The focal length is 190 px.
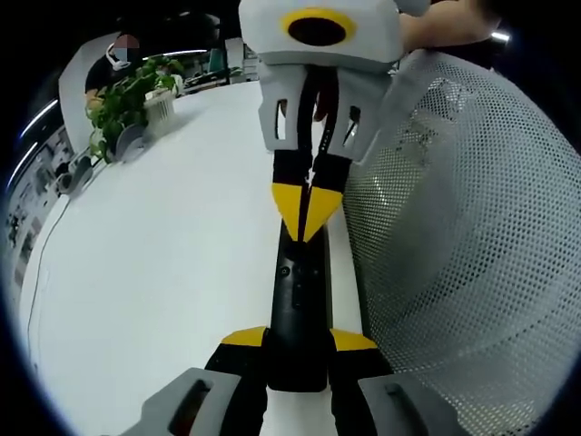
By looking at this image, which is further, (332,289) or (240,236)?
(240,236)

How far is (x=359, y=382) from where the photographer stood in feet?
0.165

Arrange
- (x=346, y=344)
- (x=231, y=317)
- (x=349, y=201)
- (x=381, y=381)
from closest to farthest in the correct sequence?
(x=381, y=381) < (x=346, y=344) < (x=231, y=317) < (x=349, y=201)

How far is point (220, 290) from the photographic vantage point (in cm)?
14.1

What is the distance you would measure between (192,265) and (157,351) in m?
0.086

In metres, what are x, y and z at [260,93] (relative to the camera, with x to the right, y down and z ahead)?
(-0.166, -0.593, 0.629)

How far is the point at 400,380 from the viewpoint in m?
0.047

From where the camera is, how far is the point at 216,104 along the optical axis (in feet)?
1.811

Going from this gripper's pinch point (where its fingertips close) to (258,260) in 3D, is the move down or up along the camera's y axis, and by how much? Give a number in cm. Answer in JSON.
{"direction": "up", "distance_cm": 2.9}

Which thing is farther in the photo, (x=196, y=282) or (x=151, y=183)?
(x=151, y=183)

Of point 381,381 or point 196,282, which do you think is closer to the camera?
point 381,381

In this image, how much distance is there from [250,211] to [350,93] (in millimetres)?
150

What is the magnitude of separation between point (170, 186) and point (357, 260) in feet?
0.875

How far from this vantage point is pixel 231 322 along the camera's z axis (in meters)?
0.125

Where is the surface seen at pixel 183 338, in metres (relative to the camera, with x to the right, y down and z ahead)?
(-0.090, 0.080, 0.113)

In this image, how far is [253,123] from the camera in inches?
14.24

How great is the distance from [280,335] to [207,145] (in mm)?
341

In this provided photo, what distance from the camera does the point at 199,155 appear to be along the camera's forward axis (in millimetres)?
277

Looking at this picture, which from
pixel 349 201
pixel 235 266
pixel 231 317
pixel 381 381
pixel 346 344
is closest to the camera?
pixel 381 381

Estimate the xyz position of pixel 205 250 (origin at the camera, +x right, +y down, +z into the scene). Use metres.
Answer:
(-0.088, 0.014, 0.163)

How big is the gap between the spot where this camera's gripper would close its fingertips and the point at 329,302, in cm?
2.3

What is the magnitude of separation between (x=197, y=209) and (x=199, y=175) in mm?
74

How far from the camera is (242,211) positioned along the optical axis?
0.194 m

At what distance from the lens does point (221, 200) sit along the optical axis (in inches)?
8.05

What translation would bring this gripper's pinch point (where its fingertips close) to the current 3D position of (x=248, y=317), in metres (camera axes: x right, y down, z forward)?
(-0.036, 0.010, 0.004)

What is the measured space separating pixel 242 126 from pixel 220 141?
0.252ft

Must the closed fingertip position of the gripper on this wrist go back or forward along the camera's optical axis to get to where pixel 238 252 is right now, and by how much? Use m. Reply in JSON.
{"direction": "forward", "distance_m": 0.039}
